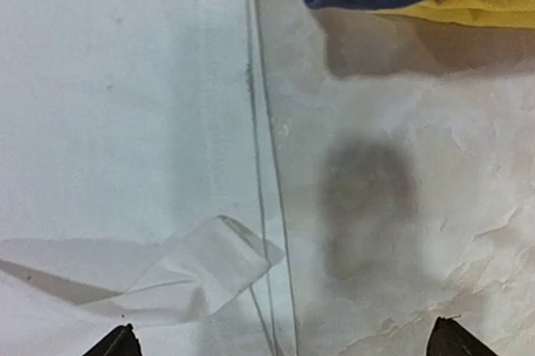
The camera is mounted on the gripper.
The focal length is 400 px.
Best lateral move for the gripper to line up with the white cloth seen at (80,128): left.
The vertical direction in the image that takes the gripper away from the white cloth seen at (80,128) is down.
